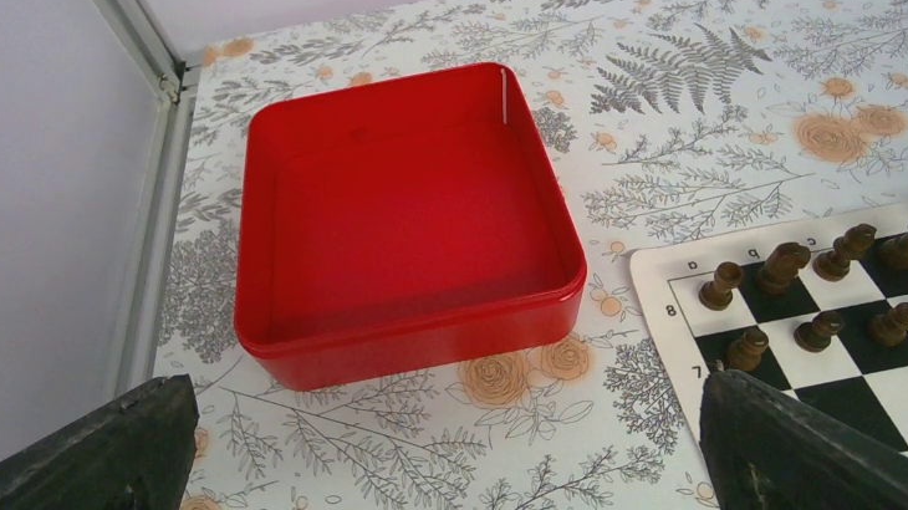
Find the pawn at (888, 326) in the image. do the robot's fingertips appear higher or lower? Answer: lower
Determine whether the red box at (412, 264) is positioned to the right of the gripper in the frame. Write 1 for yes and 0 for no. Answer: 0
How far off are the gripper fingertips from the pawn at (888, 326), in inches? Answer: 11.7 inches
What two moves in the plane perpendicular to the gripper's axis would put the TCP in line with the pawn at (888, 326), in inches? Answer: right: 9.2 inches, down: 4.0 inches
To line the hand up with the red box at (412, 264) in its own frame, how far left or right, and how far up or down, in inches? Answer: left: 0.8 inches, down: 4.1 inches
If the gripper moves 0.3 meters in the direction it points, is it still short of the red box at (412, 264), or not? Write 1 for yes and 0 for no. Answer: 0
